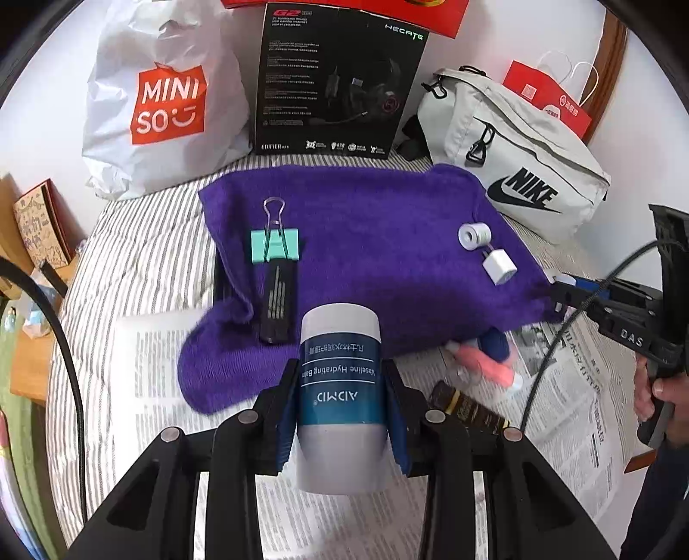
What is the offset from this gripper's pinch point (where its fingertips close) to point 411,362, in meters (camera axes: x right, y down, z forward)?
(0.056, 0.015, 0.070)

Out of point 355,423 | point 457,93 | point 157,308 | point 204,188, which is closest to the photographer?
point 355,423

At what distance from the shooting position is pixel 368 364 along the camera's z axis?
3.81 inches

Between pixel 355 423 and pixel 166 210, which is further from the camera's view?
pixel 166 210

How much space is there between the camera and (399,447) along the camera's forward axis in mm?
72

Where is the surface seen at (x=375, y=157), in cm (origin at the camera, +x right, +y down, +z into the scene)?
(5.5, -22.7, 37.6)

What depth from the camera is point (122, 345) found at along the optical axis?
0.520 ft

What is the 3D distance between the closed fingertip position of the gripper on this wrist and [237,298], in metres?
0.09

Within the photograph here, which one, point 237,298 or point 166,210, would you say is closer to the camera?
point 237,298

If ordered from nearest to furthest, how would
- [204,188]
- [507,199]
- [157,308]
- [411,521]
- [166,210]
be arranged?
[411,521] → [157,308] → [204,188] → [166,210] → [507,199]

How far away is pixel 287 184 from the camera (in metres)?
0.26

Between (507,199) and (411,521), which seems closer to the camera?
(411,521)

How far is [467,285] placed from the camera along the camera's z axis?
25.0 cm

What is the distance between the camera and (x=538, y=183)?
0.29m

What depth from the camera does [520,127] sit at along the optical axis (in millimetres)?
264

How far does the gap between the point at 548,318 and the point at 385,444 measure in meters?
0.28

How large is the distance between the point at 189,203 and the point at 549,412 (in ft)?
1.49

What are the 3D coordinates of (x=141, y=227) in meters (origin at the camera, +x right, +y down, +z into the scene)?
(-0.225, -0.082, 0.229)

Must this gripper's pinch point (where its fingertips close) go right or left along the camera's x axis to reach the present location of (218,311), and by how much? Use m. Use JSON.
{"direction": "left", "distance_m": 0.077}

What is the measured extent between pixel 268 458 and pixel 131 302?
211 millimetres

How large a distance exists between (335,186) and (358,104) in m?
0.14

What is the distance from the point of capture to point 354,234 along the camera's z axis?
259mm

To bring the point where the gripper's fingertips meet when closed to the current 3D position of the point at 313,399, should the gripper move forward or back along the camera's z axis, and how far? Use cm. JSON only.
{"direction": "back", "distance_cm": 4.1}

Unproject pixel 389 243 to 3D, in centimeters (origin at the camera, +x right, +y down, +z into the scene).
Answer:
(5.0, -5.7, 26.2)

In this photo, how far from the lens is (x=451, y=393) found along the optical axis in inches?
7.07

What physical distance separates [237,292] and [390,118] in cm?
32.8

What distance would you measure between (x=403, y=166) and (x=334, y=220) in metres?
0.21
